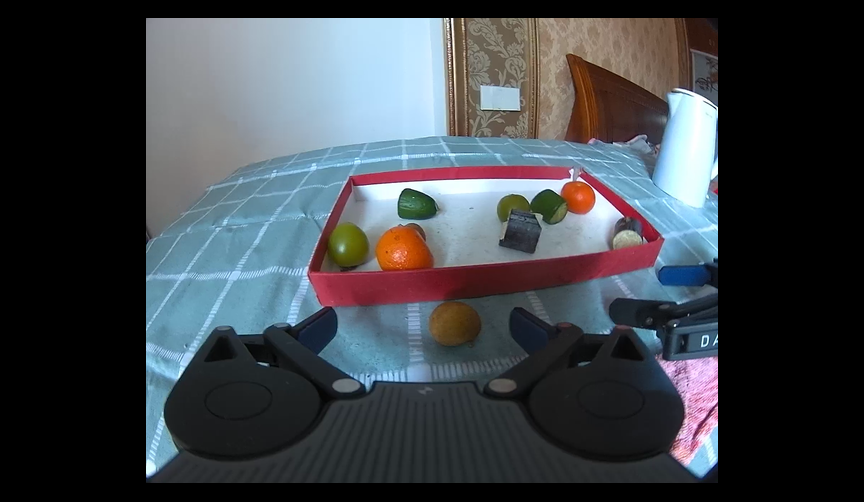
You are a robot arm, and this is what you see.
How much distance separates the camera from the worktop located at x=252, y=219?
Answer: Approximately 31.3 cm.
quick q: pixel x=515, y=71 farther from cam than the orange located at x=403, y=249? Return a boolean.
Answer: True
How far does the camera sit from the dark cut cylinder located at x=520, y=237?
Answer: Approximately 21.3 cm.
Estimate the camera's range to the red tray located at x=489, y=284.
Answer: Approximately 18.0 cm.
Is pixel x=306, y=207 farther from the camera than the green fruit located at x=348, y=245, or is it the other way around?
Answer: Pixel x=306, y=207.
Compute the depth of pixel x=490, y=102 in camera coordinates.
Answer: Approximately 82.0 cm.
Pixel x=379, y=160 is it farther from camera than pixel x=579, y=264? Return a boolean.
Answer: True
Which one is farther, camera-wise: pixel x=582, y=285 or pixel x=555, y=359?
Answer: Pixel x=582, y=285.
